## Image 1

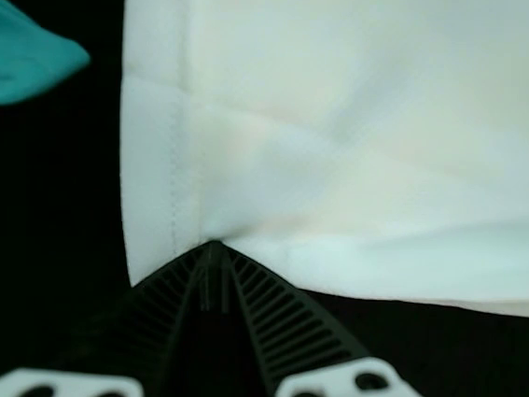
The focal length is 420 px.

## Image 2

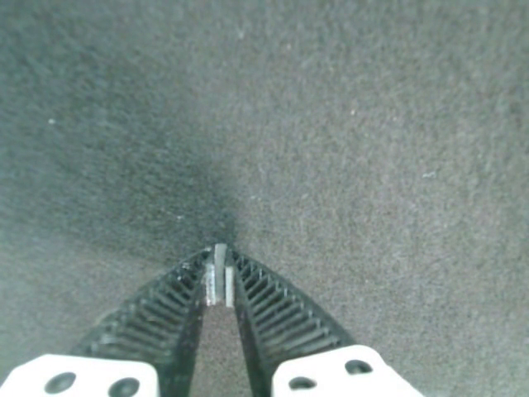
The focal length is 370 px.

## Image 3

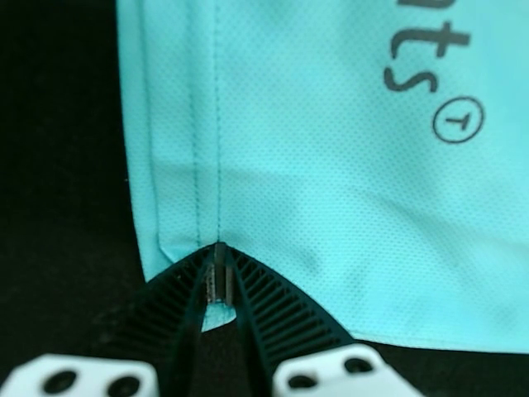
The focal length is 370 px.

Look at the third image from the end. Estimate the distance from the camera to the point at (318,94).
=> 14.0 cm
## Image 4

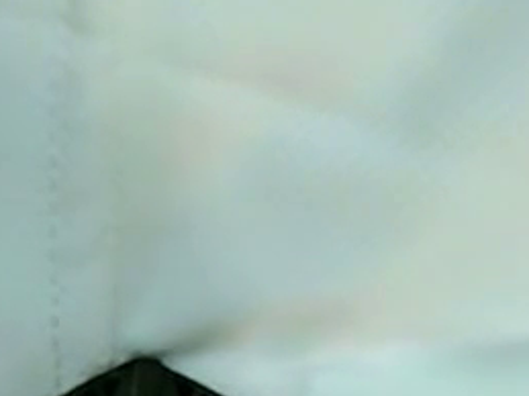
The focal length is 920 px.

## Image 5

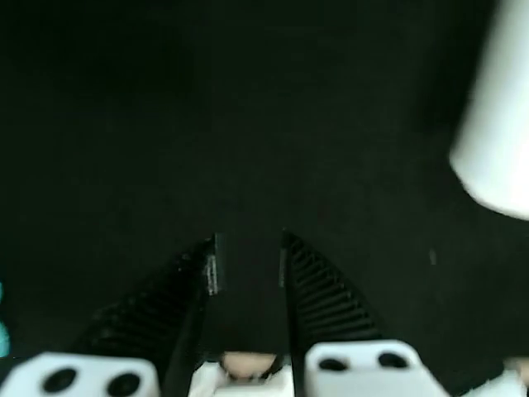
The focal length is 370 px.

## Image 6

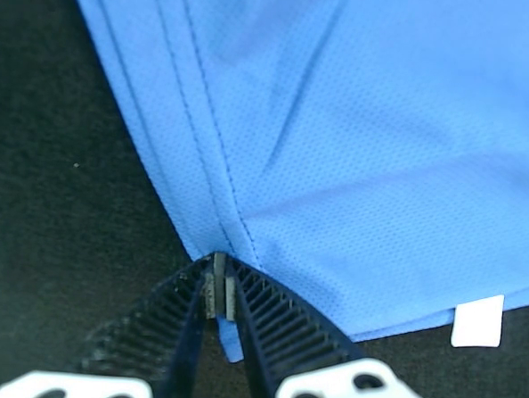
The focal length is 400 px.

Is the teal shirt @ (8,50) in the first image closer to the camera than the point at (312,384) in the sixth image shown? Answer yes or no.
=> no
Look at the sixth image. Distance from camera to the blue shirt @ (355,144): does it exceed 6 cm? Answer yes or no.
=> yes
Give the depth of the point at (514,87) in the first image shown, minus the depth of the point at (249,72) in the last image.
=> 2.3 cm
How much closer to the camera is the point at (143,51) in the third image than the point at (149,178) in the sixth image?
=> 2.3 cm
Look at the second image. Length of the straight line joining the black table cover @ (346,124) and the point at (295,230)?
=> 4.4 cm
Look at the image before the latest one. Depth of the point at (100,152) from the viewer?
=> 20.1 cm
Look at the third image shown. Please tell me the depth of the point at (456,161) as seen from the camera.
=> 13.4 cm
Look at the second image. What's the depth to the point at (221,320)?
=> 15.6 cm
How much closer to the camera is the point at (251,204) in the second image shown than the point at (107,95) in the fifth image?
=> 5.4 cm
